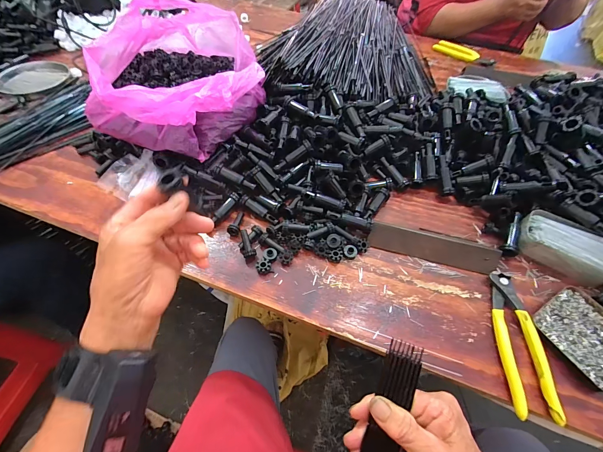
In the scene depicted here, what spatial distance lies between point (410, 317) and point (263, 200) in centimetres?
26.3

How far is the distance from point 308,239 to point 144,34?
0.406 meters

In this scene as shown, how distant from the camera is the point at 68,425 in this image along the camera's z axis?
0.727 feet

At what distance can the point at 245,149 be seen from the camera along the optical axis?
0.466 m

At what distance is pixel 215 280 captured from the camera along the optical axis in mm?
385

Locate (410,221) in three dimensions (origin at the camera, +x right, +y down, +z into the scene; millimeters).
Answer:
(168, -8, 456)

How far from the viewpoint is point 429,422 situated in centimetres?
25.5

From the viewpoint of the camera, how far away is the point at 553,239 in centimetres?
39.8

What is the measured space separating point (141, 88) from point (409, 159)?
0.421 m

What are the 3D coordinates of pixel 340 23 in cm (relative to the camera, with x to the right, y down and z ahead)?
(9.0, -46.5, 67.8)

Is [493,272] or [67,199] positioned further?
[67,199]

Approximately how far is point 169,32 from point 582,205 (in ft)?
2.231

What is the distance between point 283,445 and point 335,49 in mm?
714

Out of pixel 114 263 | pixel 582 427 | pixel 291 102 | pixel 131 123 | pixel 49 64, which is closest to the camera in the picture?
pixel 114 263

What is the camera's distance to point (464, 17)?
83.5 centimetres

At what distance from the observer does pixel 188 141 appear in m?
0.440

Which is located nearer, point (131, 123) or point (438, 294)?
point (438, 294)

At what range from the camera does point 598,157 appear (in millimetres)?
461

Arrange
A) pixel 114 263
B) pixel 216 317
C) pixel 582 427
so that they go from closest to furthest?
pixel 114 263 < pixel 582 427 < pixel 216 317

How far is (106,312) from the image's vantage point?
0.234m

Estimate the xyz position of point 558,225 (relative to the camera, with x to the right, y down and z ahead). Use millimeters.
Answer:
(356, -1, 409)

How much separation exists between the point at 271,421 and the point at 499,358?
33.4 centimetres

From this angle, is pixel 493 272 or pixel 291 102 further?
pixel 291 102
